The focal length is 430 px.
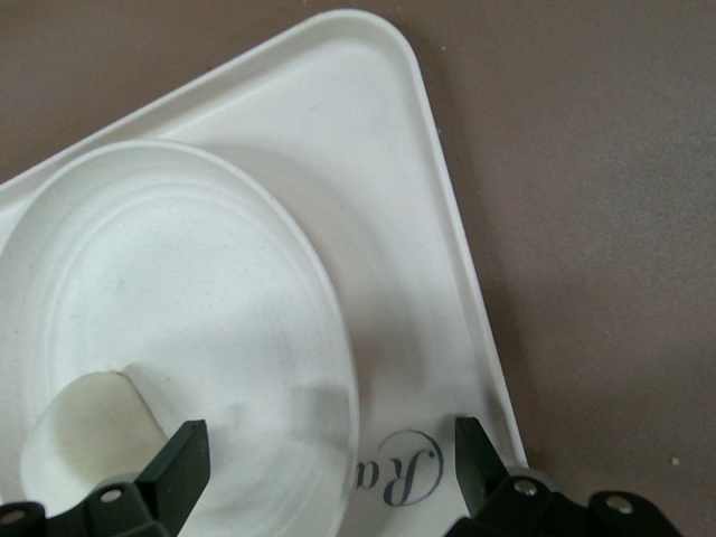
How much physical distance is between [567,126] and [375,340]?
100 millimetres

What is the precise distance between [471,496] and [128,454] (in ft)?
0.435

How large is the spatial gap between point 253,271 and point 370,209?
0.189 ft

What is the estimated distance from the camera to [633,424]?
0.449ft

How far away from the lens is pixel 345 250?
0.168m

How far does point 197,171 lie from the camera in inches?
7.29

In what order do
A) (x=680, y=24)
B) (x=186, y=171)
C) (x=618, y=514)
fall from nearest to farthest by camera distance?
(x=618, y=514)
(x=680, y=24)
(x=186, y=171)

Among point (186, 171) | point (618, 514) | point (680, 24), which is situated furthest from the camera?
point (186, 171)

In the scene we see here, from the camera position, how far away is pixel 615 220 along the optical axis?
0.139 meters

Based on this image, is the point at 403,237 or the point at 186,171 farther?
the point at 186,171

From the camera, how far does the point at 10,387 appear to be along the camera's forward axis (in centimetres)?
21.8

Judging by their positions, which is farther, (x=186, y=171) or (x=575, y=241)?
(x=186, y=171)

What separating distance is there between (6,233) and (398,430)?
243mm

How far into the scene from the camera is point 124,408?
18.7cm

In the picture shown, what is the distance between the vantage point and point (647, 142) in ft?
0.446

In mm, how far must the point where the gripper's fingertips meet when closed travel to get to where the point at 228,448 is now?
56

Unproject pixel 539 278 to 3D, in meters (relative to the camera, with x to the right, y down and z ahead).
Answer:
(0.061, 0.003, 0.147)

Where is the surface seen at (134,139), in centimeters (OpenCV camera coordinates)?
(-10.7, -6.2, 20.3)

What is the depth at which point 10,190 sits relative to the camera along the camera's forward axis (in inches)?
9.03

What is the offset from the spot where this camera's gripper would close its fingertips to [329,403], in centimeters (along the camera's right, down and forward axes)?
(-0.2, -0.7, 0.7)

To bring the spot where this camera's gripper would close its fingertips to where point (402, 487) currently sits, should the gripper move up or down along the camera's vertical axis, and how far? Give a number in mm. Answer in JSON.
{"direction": "down", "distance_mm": 21}

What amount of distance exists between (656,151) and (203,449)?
0.577 feet

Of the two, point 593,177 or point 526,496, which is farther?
point 593,177

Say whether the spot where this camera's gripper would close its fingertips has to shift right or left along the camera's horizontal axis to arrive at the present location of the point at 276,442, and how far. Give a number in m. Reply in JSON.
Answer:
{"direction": "left", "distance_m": 0.024}

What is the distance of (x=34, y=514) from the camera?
9.8cm

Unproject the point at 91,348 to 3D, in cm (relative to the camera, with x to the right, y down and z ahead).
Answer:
(-13.6, 3.9, 21.6)

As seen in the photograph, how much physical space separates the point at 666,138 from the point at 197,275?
0.184 m
